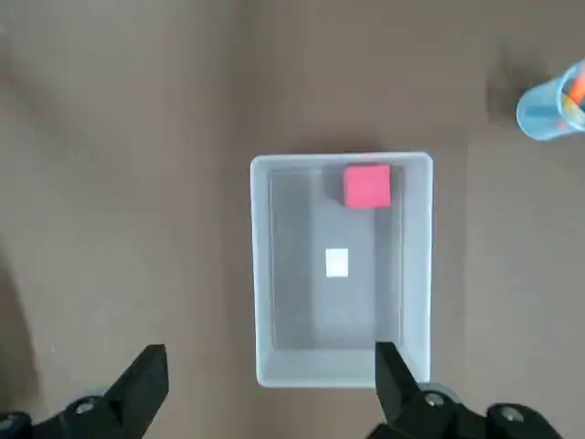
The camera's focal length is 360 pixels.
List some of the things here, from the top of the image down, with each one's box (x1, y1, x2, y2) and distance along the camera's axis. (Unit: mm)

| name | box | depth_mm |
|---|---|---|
| blue plastic cup | [516, 60, 585, 140] | 482 |
| white plastic bin | [250, 153, 433, 388] | 578 |
| pink cube | [344, 165, 390, 209] | 496 |

